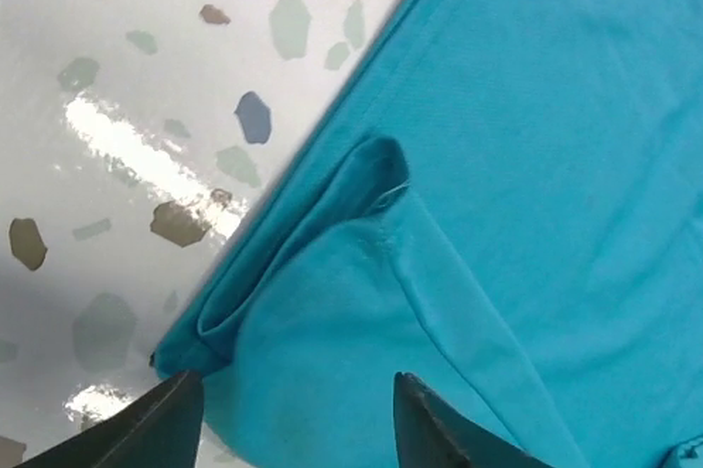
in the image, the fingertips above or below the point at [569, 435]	above
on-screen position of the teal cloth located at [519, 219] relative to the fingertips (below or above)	above
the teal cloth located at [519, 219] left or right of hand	right
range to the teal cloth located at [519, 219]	0.25 metres
